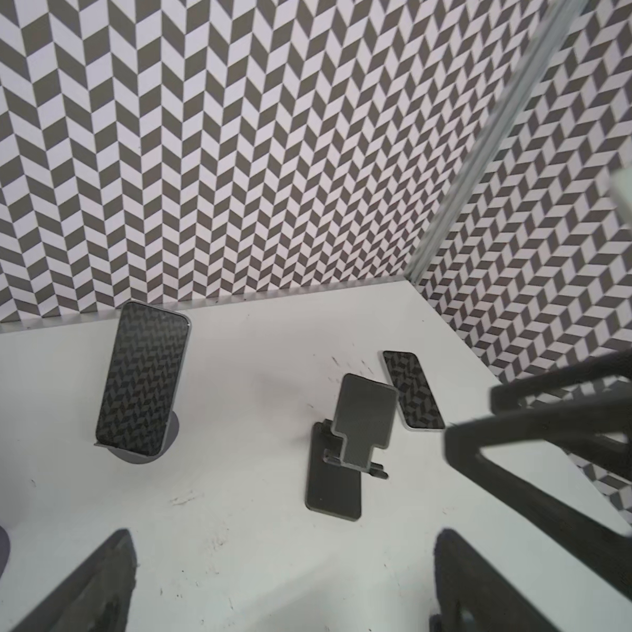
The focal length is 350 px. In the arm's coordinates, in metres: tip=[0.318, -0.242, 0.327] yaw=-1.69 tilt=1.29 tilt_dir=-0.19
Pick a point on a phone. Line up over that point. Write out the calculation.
Phone: pixel (142, 376)
Where the gripper would land: below the picture
Error right in the picture ≈ -0.085 m
Error up in the picture ≈ 0.214 m
Picture right, in the arm's axes = (cos(yaw), sin(yaw)) = (cos(-1.69), sin(-1.69)) = (-0.119, -0.993)
Picture up, in the arm's axes = (-sin(yaw), cos(yaw)) = (0.993, -0.119)
Move = error right · picture right + error up · picture up = -0.085 · (-0.119, -0.993) + 0.214 · (0.993, -0.119) = (0.223, 0.059) m
Target = tip + move = (0.318, -0.242) + (0.223, 0.059) = (0.541, -0.183) m
Length of the move = √(0.223² + 0.059²) = 0.231 m
Lined up before moving (within 0.02 m)? 0.231 ≥ 0.02, so no
